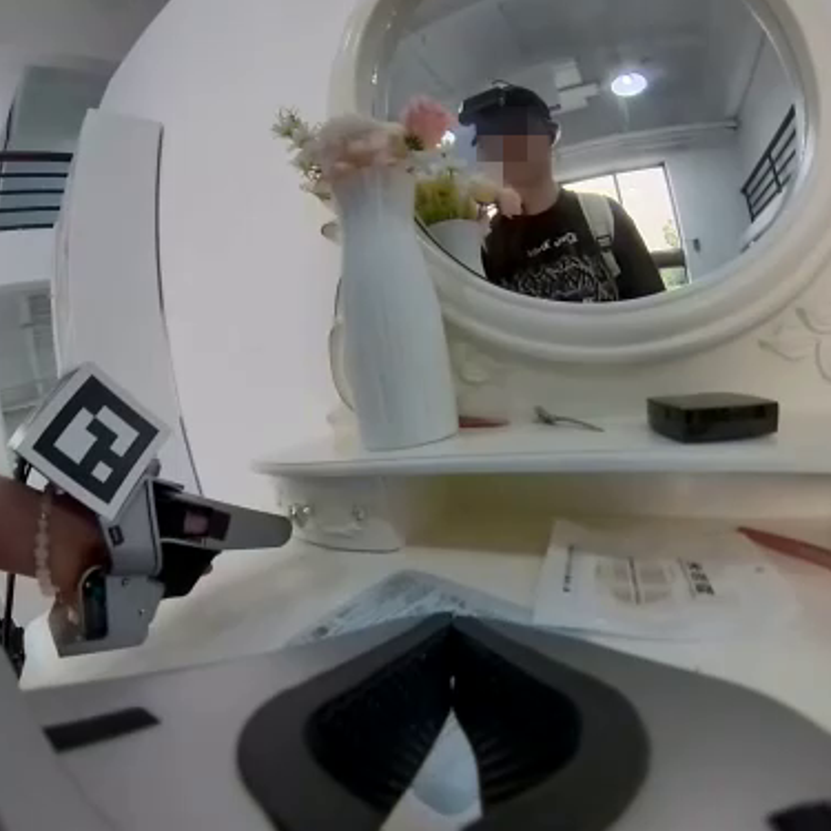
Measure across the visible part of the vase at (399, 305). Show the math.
True size ≈ 7.8 cm
Edges: (342, 314), (437, 300)
Size in pixels = √((437 − 342)² + (314 − 300)²) = 96 px
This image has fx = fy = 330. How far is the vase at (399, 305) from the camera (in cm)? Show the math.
Depth = focal length × true size / size in pixels = 330 × 7.8 / 96 = 26.8 cm
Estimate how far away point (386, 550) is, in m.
0.28
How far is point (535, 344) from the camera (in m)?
0.27
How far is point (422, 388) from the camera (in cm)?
26.4
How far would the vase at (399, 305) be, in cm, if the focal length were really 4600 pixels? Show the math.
Depth = focal length × true size / size in pixels = 4600 × 7.8 / 96 = 373.8 cm
